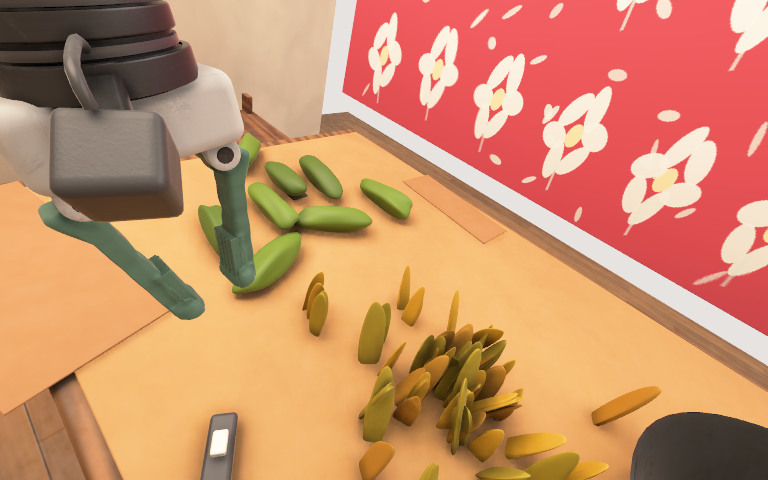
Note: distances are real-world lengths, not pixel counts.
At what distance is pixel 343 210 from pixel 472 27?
93.6 cm

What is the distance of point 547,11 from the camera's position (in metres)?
1.044

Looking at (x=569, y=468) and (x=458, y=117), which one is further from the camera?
(x=458, y=117)

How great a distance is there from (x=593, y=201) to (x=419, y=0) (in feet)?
3.408

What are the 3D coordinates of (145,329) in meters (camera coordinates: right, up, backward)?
(-0.386, -0.145, -0.520)

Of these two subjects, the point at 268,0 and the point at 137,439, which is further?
the point at 268,0

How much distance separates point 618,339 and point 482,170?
2.675 feet

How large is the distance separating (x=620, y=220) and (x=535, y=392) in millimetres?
812

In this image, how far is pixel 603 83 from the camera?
3.330ft

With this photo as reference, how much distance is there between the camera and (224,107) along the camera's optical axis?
0.505 feet

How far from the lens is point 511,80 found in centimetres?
118.3

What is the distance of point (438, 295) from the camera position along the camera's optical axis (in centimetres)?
74.4

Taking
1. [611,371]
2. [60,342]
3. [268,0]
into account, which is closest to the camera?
[60,342]

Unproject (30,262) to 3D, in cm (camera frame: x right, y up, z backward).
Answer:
(-60.9, -3.9, -55.3)

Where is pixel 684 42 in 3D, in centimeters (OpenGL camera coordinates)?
(81.7, 53.7, -87.4)

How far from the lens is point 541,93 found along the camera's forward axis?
3.723 feet

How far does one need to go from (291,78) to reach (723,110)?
2.374 metres

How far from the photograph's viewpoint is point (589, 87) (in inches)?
41.00

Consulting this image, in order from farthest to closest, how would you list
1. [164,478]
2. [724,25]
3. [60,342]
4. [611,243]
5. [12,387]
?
[611,243] → [724,25] → [60,342] → [12,387] → [164,478]

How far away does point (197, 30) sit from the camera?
70.82 inches

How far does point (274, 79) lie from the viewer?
2.300 meters

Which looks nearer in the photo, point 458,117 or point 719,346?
point 458,117

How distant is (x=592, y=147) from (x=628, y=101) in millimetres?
158
